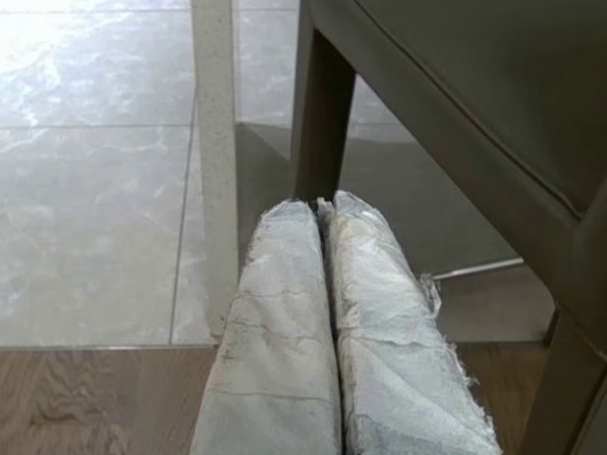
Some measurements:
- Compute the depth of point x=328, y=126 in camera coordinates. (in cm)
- The camera is 66.0 cm from point x=328, y=126.
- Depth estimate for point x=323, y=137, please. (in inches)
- I'd say 26.3 in.
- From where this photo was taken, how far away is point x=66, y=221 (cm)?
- It's 121.9 cm away.
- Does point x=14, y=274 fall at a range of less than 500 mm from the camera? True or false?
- false
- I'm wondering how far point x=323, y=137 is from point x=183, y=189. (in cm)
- approx 67.2 cm
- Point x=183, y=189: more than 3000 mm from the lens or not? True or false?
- false
